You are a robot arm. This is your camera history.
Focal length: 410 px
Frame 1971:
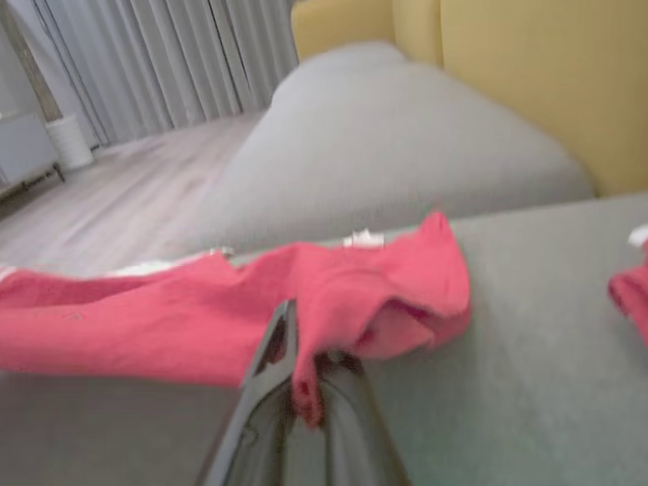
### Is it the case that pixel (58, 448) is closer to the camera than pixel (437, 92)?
Yes

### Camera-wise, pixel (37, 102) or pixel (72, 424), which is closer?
pixel (72, 424)

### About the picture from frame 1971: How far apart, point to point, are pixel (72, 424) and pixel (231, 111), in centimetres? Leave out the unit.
361.0

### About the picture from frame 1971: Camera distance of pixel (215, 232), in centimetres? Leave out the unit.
56.7

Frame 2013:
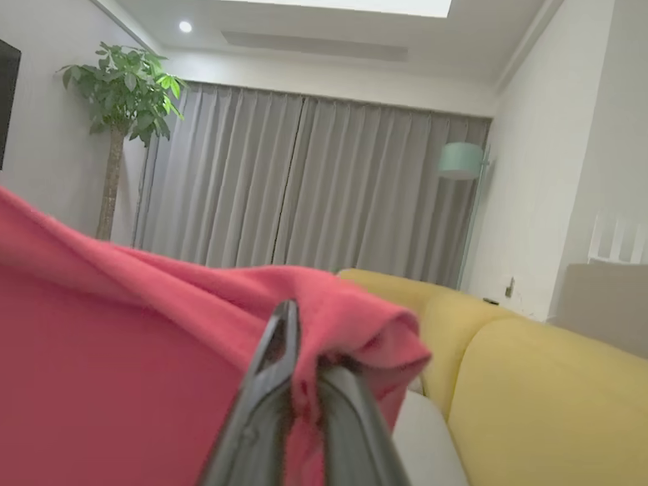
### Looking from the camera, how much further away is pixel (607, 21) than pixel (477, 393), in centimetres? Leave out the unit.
46.8

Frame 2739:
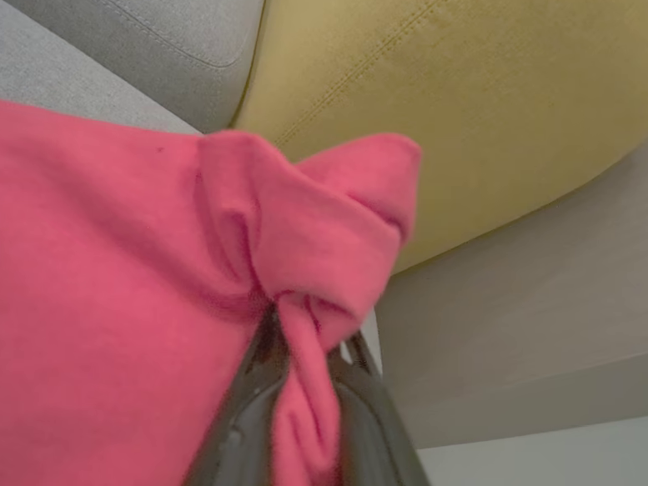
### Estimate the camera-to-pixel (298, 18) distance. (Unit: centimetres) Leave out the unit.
46.2

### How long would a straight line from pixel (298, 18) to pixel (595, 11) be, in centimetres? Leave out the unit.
27.4

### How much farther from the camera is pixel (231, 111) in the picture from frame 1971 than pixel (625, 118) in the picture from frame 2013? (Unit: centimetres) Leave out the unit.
207.3

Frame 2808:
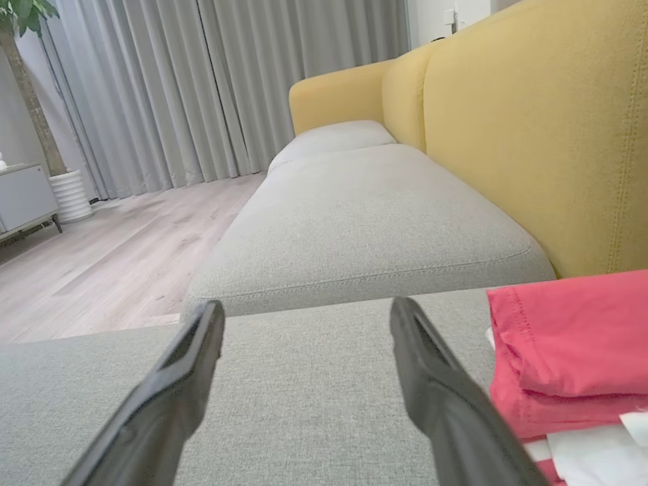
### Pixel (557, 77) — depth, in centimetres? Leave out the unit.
57.8

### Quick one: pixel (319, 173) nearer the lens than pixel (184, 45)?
Yes

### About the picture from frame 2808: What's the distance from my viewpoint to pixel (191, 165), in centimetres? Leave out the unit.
369.0

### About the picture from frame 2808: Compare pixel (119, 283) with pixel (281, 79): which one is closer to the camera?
pixel (119, 283)

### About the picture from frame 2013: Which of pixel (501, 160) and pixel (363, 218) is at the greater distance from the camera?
pixel (363, 218)

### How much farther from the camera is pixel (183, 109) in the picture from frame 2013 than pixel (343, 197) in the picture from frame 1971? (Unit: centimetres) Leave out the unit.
322.8

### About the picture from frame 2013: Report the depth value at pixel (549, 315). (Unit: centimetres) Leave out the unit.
149.9

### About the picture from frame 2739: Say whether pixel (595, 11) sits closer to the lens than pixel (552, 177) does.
Yes

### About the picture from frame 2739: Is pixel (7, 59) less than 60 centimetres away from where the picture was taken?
Yes

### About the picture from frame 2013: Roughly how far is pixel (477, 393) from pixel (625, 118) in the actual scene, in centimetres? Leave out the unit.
111.3

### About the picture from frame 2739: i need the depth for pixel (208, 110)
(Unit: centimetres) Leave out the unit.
46.1

